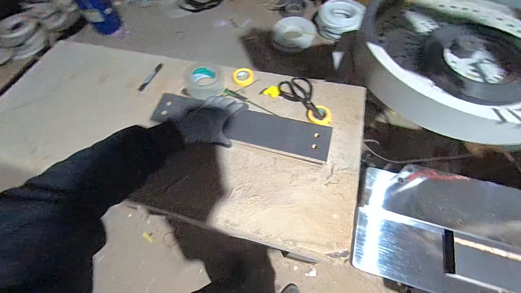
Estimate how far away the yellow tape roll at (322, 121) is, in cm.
64.6
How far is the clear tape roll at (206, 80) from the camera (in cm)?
70.8
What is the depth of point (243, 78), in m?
0.723
